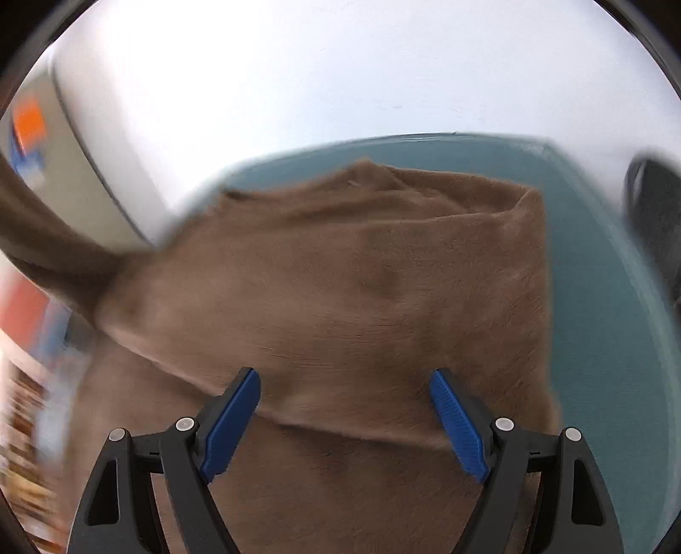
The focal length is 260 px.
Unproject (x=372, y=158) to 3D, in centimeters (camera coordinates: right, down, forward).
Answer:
(5.0, -23.0, 39.7)

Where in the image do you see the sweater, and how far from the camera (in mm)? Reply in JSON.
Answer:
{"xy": [366, 290], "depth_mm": 162}

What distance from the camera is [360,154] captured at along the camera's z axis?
1.373 feet

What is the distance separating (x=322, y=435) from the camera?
0.396 feet

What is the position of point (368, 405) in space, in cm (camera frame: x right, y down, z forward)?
(1.3, 5.4, 12.0)

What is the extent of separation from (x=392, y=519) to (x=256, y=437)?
0.083 m

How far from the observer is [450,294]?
0.146 m

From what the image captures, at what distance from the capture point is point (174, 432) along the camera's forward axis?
61 millimetres

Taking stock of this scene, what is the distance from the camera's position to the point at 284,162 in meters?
0.510

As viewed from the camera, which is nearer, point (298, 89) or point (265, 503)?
point (265, 503)

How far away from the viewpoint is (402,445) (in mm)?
110

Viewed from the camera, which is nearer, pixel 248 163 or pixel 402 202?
pixel 402 202

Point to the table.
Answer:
[596,264]

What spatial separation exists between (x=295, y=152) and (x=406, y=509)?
61.3 centimetres

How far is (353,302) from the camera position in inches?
6.23

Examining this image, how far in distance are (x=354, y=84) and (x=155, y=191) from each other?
30.49 inches

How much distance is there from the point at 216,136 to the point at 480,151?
0.589 m

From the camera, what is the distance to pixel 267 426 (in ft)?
0.418

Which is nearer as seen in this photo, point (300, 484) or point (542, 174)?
point (300, 484)
